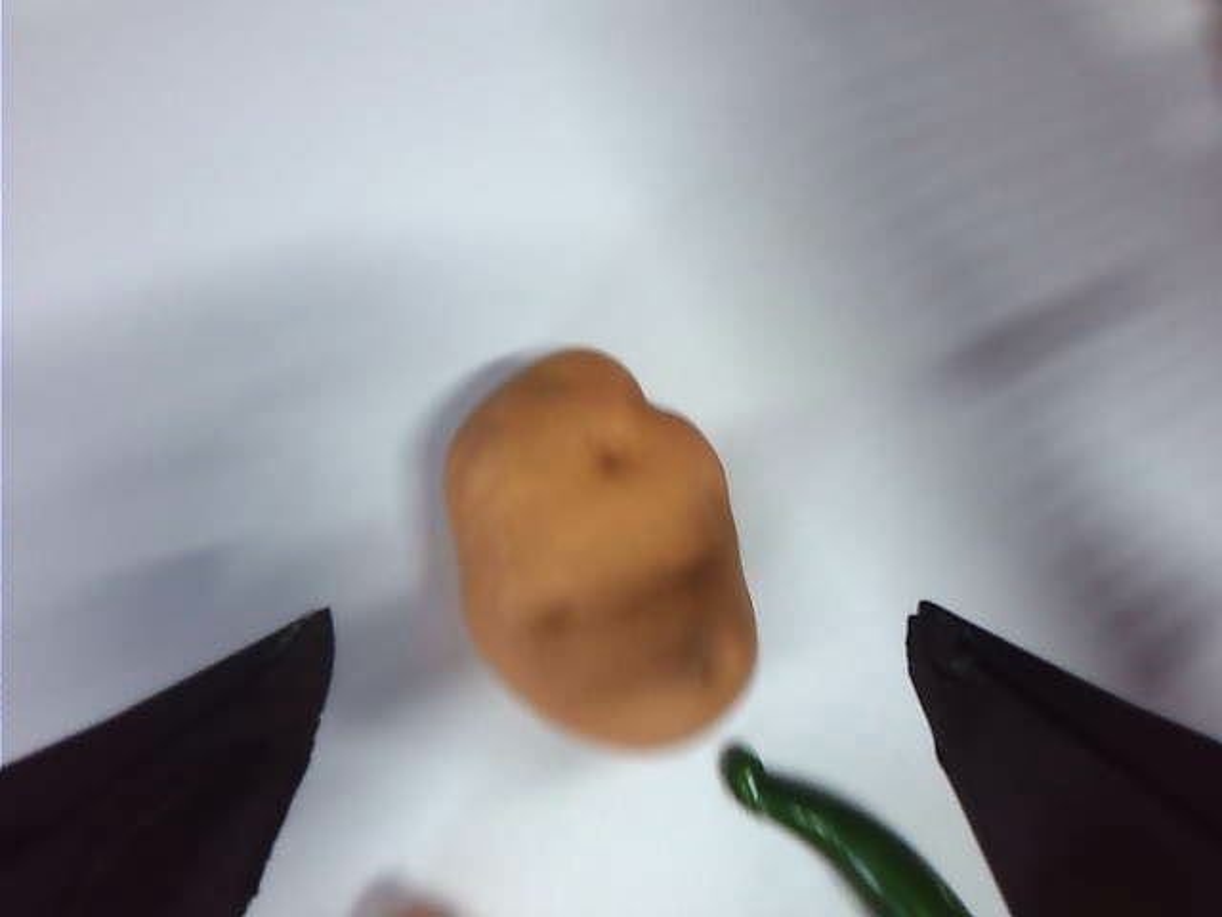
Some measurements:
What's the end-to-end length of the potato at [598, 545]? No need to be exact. 9 cm
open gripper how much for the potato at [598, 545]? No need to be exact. 6 cm
